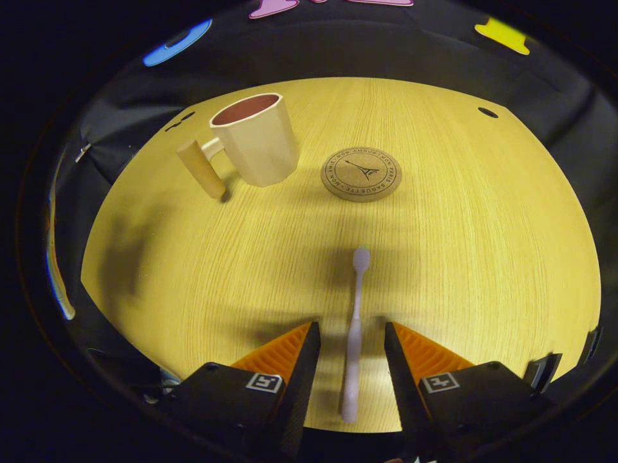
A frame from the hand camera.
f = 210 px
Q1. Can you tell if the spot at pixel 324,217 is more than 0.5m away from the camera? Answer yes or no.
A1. No.

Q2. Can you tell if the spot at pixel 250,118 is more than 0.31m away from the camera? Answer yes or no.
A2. No.

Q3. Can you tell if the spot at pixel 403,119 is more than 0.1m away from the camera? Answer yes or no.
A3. Yes.

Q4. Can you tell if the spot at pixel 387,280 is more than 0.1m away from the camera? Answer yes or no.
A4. Yes.

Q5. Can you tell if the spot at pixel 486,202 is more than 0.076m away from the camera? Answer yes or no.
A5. Yes.

